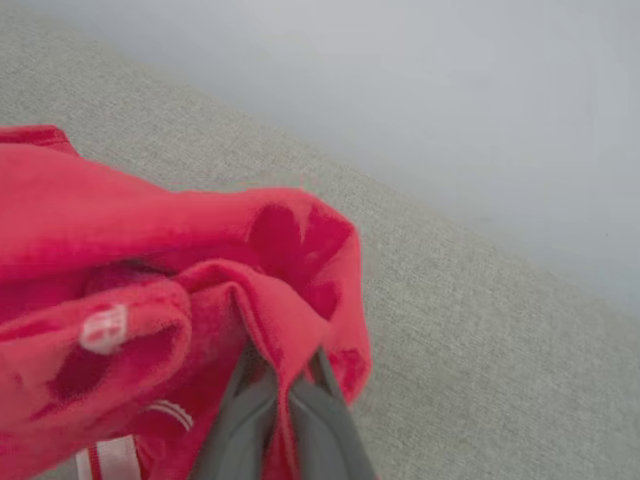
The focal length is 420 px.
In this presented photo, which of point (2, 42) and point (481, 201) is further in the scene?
point (481, 201)

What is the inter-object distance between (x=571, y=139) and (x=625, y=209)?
9.1 cm

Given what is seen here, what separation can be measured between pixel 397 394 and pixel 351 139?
26.6cm

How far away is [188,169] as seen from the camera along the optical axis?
0.830 feet

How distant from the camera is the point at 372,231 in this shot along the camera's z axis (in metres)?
0.268

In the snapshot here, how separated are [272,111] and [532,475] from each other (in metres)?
0.352

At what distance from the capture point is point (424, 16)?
0.306 metres

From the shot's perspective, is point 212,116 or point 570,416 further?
point 212,116

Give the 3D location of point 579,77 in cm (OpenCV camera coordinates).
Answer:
(17.8, -11.2, 30.9)

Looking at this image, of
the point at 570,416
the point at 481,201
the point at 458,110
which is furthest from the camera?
the point at 481,201

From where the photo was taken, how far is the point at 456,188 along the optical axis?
1.395 feet

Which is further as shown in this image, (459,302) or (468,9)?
(468,9)

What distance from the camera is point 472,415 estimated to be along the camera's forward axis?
0.223 meters

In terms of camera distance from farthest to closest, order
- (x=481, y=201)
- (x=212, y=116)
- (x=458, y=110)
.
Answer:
1. (x=481, y=201)
2. (x=458, y=110)
3. (x=212, y=116)

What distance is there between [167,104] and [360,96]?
0.560ft

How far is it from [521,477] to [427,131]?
27.2 centimetres

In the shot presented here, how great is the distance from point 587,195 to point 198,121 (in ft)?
1.087

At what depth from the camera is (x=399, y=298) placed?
0.247m

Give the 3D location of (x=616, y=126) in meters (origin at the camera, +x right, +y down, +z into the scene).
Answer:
(0.215, -0.083, 0.329)

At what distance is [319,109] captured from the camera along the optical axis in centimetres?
39.9

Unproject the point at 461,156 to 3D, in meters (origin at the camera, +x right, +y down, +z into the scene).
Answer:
(0.125, -0.074, 0.394)

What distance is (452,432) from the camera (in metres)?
0.215

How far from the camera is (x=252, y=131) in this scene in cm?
28.8
